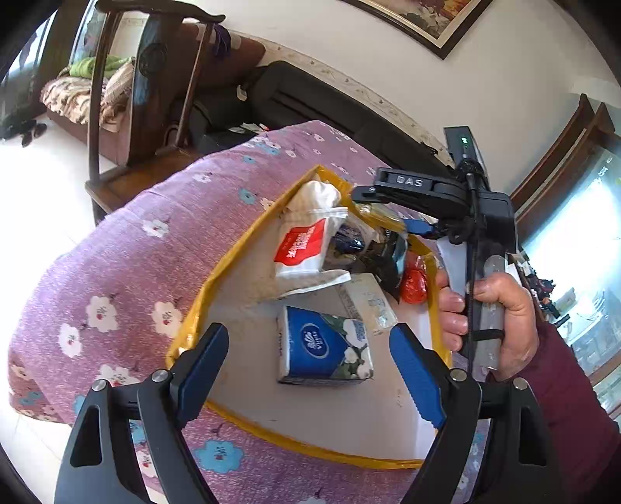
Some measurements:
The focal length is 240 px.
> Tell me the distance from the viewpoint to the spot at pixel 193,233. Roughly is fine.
18 cm
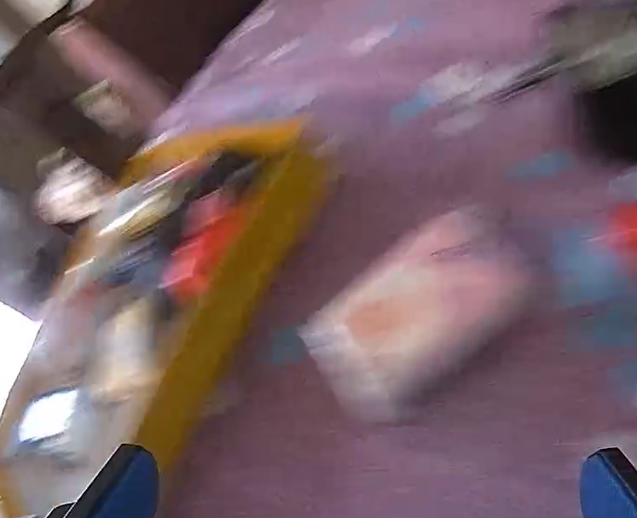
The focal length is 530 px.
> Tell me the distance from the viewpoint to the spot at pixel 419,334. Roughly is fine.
20 cm
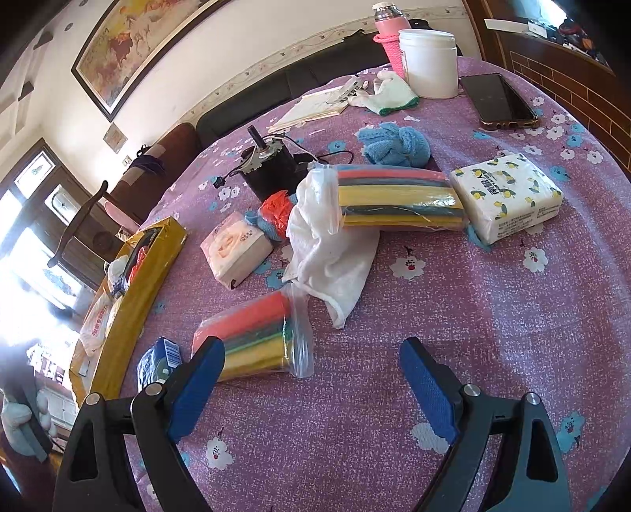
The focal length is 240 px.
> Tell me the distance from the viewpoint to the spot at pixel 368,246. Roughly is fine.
15 cm
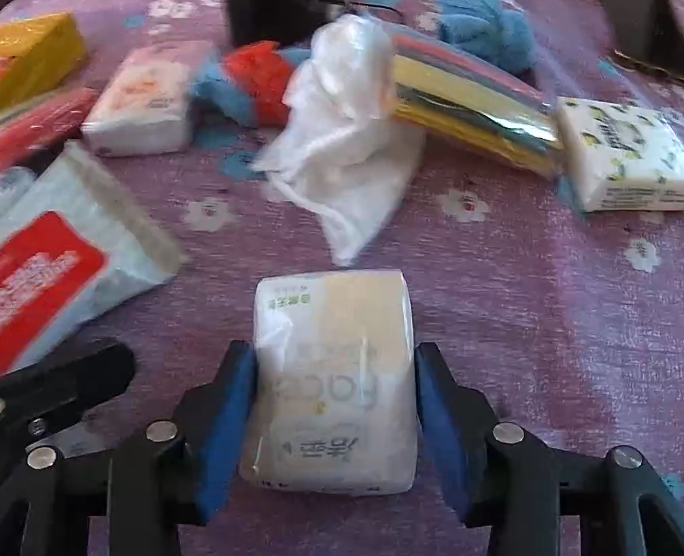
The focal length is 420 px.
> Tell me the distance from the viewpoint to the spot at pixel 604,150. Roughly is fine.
15 cm
